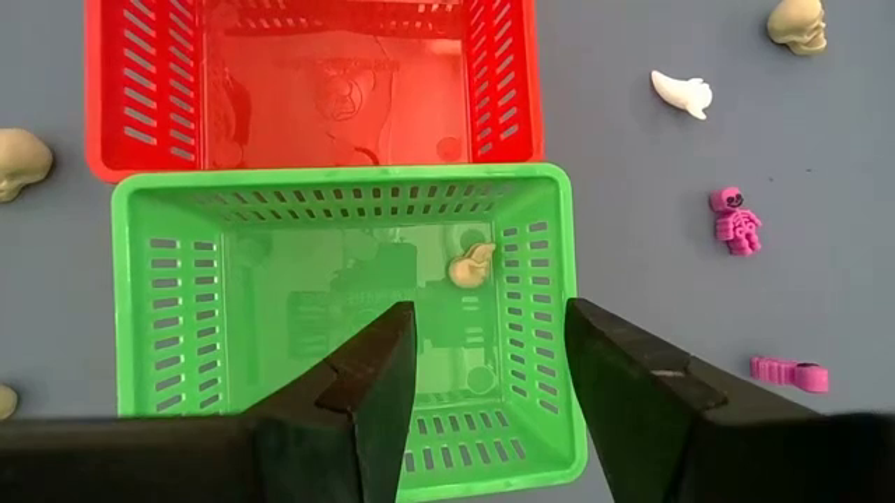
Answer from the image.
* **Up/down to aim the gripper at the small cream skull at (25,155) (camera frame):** up
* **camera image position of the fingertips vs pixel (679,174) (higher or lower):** lower
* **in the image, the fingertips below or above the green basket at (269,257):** below
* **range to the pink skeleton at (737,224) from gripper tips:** 18.2 centimetres
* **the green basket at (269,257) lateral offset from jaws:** 8.9 centimetres left
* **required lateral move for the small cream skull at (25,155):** left
